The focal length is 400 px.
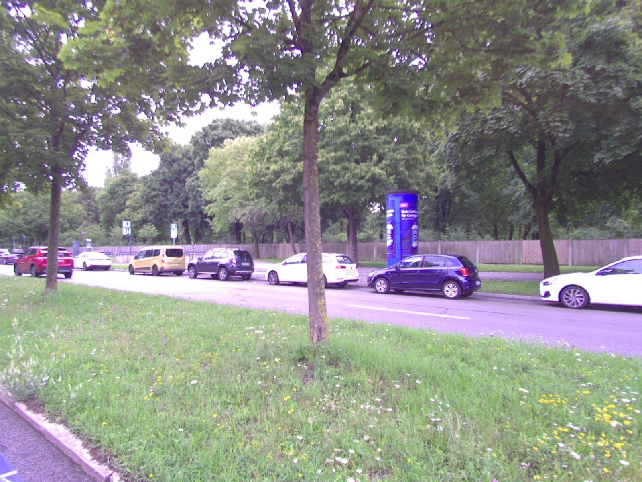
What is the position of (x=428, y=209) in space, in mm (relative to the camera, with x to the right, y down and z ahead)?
(9906, -2868, 37752)

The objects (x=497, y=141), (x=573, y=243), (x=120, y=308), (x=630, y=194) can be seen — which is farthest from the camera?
(x=573, y=243)

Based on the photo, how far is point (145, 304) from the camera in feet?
29.6

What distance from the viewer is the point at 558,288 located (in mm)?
11682

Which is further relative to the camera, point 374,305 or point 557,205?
point 557,205

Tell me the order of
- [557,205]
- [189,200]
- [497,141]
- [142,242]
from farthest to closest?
[142,242]
[189,200]
[557,205]
[497,141]

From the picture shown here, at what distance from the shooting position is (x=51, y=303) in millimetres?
8464

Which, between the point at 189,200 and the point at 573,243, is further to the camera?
the point at 189,200

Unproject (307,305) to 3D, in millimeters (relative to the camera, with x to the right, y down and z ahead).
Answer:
(-384, 1689, 10825)

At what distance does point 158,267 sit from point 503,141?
19344mm

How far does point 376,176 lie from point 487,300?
9.20 m

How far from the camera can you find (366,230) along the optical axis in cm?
6211

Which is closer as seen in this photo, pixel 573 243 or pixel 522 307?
pixel 522 307

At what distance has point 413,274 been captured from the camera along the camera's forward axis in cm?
1393

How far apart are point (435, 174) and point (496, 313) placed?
17.5 m

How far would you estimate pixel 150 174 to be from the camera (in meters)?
61.0

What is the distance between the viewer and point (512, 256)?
31898mm

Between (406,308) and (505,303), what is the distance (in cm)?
402

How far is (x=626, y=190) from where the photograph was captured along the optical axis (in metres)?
18.9

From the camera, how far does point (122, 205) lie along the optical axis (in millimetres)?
75076

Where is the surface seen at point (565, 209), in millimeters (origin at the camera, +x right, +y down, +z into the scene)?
(12256, -1540, 21040)

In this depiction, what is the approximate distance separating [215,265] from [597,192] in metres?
18.5

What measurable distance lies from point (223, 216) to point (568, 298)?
3350 cm
